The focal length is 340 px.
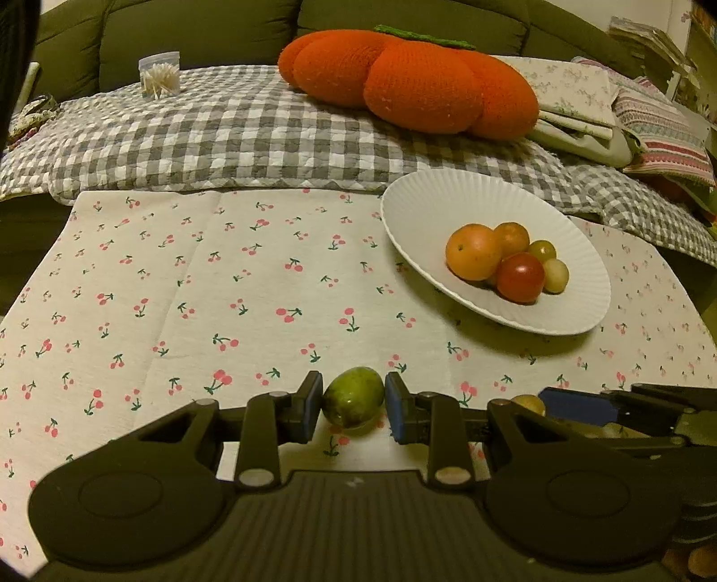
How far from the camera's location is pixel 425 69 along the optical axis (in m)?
0.276

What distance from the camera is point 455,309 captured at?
235 millimetres

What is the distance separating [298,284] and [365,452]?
0.128m

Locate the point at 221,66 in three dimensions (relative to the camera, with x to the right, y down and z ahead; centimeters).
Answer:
(-29.4, -52.1, 56.4)

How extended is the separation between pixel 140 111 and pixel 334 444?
0.453 meters

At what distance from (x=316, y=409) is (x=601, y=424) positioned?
15.5cm

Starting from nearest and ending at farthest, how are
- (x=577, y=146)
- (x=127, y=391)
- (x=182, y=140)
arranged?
(x=127, y=391) < (x=182, y=140) < (x=577, y=146)

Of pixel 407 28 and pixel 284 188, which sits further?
pixel 407 28

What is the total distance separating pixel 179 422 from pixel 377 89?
32.8cm

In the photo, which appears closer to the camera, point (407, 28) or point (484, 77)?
point (484, 77)

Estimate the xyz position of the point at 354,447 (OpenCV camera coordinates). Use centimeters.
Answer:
(0.0, 7.7, 16.5)

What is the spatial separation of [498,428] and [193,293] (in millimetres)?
215

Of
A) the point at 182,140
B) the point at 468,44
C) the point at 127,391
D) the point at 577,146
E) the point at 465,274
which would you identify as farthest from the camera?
the point at 577,146

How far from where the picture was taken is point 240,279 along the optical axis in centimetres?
23.7

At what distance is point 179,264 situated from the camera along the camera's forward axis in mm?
241

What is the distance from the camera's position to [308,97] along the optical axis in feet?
1.209

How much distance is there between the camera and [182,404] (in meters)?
0.168

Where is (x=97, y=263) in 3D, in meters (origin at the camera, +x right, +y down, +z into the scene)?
(-0.228, -0.033, 0.231)

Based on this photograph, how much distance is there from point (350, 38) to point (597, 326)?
0.395 metres

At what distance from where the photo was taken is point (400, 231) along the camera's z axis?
24.7 cm

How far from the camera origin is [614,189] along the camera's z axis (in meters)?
0.403

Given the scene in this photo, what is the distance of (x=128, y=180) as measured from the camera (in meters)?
0.289

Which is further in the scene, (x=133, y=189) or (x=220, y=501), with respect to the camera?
(x=133, y=189)
